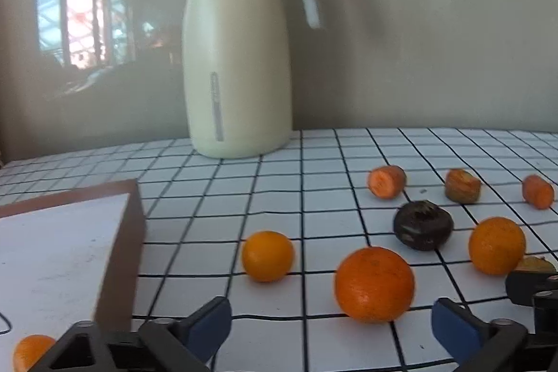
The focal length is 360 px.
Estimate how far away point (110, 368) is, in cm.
6.5
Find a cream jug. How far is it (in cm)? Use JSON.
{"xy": [237, 45], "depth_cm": 34.5}
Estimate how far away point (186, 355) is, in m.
0.08
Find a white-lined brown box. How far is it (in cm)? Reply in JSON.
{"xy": [128, 250], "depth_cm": 20.3}
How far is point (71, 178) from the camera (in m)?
0.38
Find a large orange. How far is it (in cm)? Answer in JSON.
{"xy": [374, 285], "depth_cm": 17.0}
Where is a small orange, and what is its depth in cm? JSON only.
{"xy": [268, 255], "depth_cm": 20.7}
